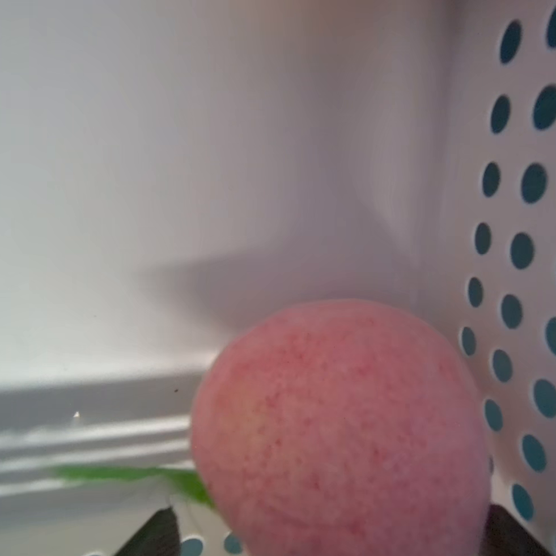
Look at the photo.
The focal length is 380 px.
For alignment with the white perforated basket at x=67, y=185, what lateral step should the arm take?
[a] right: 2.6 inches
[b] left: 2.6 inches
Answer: b
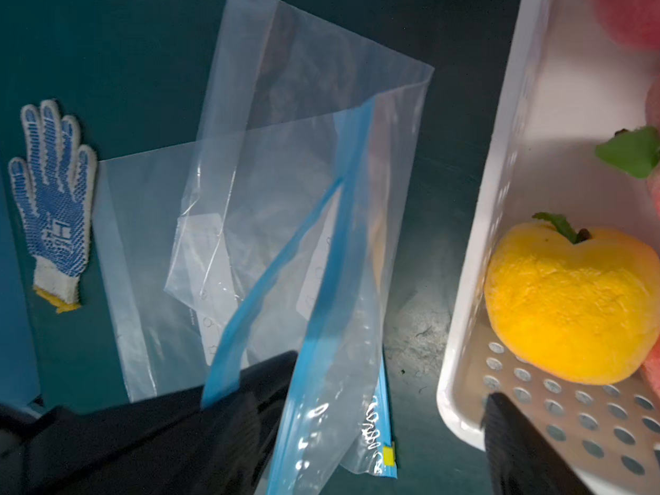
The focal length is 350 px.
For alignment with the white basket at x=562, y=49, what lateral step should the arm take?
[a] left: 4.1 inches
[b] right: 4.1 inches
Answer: b
